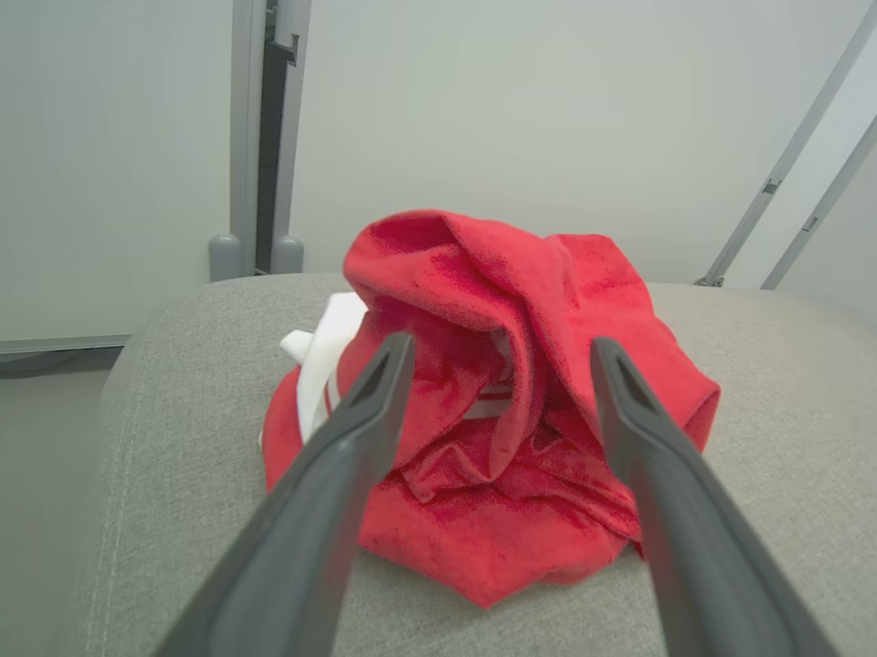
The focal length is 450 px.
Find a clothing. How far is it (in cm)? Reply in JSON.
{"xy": [509, 429], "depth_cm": 15.2}
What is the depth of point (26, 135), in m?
0.431
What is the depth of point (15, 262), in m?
0.488
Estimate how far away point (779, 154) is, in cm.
101.3
